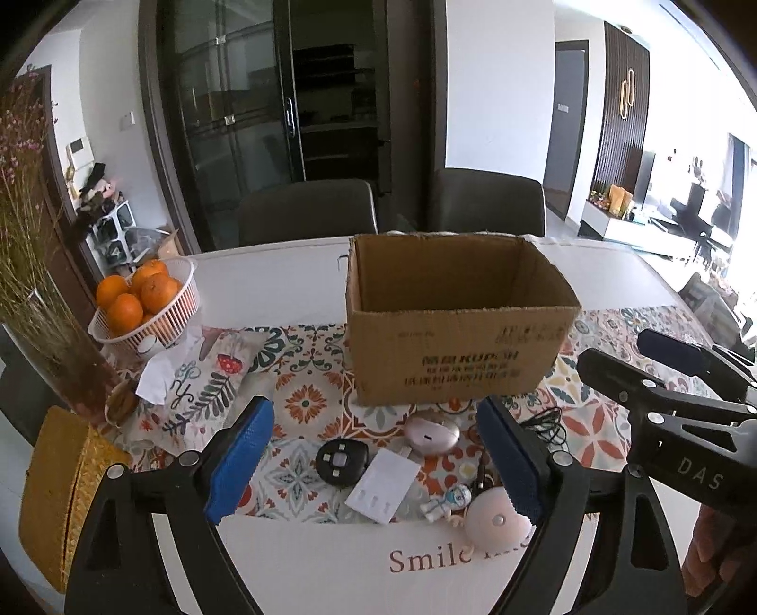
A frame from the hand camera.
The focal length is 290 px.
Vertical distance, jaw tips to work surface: 7.9 in.
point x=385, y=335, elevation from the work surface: 5.2 in.
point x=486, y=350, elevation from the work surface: 4.1 in.
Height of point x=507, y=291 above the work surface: 2.6 in.
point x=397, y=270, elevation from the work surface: 4.1 in.
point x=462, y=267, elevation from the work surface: 4.2 in.
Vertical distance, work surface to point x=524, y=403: 0.0 in.
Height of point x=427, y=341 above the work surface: 4.8 in.
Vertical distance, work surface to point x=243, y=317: 0.0 in.
